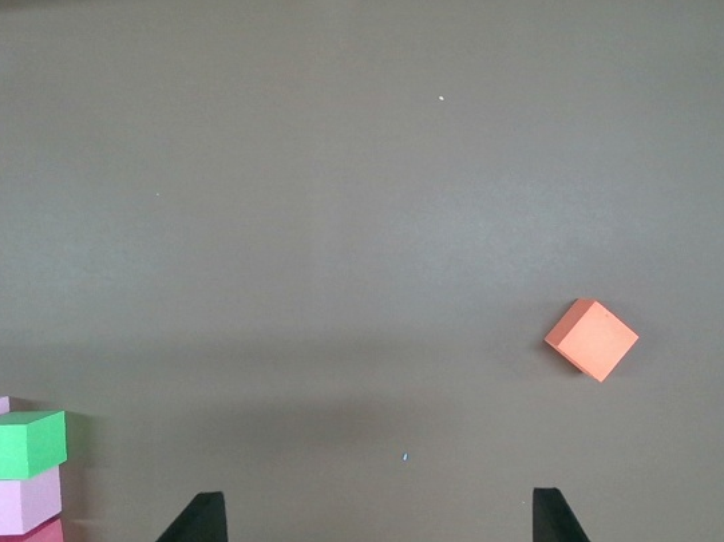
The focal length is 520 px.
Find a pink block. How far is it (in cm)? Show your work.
Location: (16, 505)
Edge pixels: (17, 481), (26, 532)
Size in the image = sqrt((26 - 17)^2 + (532 - 481)^2) = 52 px
Physical size ≈ 5.7 cm
Distance from the camera = focal length * physical size / size in the image = 520 * 5.7 / 52 = 57.0 cm
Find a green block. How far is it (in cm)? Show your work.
Location: (23, 442)
Edge pixels: (24, 412), (24, 478)
Size in the image = 478 - 412 = 66 px
Physical size ≈ 7.2 cm
Distance from the camera = focal length * physical size / size in the image = 520 * 7.2 / 66 = 56.7 cm
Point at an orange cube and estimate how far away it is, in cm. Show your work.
Location: (590, 335)
Edge pixels: (565, 315), (618, 360)
Size in the image = sqrt((618 - 565)^2 + (360 - 315)^2) = 70 px
Physical size ≈ 7.1 cm
Distance from the camera = focal length * physical size / size in the image = 520 * 7.1 / 70 = 52.7 cm
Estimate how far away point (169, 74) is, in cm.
57.6
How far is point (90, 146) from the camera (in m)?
0.582
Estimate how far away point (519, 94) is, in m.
0.569
